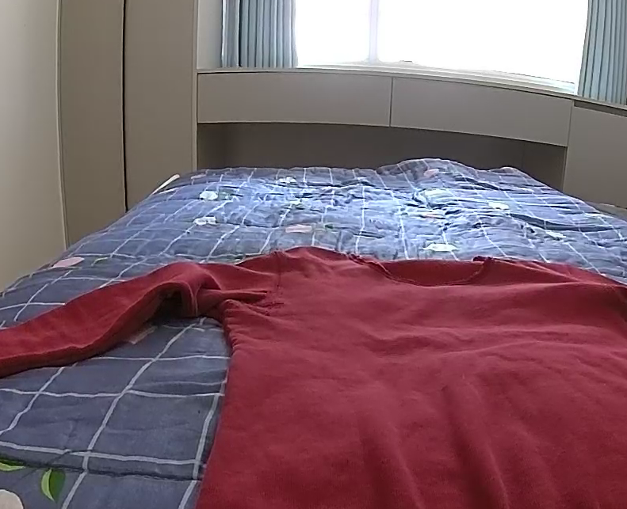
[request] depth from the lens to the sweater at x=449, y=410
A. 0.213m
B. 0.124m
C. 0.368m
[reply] C. 0.368m
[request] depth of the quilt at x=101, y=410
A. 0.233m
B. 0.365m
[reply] B. 0.365m
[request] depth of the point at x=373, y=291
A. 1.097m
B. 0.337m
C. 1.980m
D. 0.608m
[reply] D. 0.608m
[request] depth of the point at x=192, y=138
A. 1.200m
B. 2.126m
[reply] B. 2.126m
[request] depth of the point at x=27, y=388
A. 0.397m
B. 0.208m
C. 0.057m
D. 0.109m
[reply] A. 0.397m
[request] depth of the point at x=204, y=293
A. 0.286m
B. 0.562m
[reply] B. 0.562m
